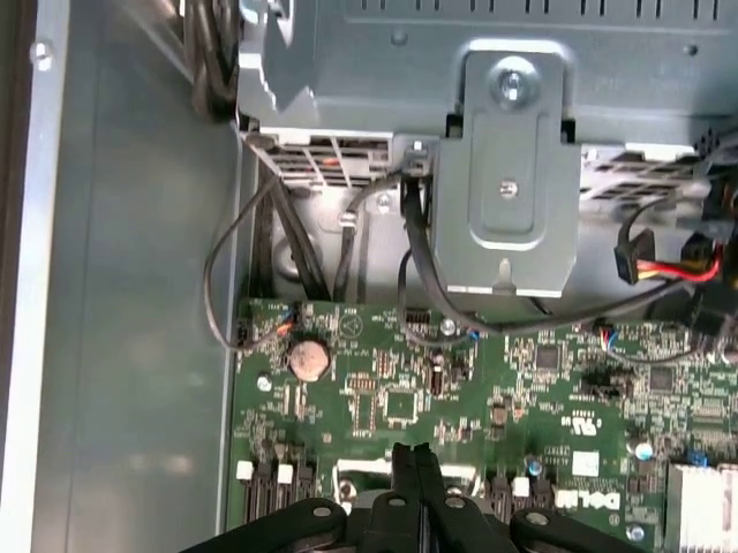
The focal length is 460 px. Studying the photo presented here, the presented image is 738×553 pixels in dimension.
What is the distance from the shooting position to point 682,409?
23.4cm

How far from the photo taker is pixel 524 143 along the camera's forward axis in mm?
157

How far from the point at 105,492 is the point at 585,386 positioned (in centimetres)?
21.5

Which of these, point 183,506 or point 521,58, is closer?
point 521,58

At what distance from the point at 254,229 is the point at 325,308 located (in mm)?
63

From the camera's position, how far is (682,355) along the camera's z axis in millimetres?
224

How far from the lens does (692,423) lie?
234 mm

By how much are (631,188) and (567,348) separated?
0.278ft

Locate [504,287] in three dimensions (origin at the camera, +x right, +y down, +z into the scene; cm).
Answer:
(4.8, 0.1, 15.8)

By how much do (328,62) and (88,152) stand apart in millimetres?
85

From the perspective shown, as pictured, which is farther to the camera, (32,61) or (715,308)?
(715,308)

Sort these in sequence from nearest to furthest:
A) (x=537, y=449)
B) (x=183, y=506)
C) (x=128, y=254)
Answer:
(x=128, y=254)
(x=183, y=506)
(x=537, y=449)

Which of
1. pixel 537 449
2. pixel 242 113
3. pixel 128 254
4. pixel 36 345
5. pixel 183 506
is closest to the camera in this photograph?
pixel 36 345

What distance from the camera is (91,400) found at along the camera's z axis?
0.425ft

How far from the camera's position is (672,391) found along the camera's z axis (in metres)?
0.234

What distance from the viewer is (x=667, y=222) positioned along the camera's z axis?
9.82 inches

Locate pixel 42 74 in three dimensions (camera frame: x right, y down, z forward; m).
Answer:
(-0.079, -0.051, 0.110)

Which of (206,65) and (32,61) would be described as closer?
(32,61)

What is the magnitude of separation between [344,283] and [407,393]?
69 mm

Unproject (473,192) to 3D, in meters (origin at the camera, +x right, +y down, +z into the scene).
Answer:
(0.037, -0.032, 0.158)

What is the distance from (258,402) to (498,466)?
0.428 feet

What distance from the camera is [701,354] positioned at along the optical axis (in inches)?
9.20

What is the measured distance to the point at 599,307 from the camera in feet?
0.744
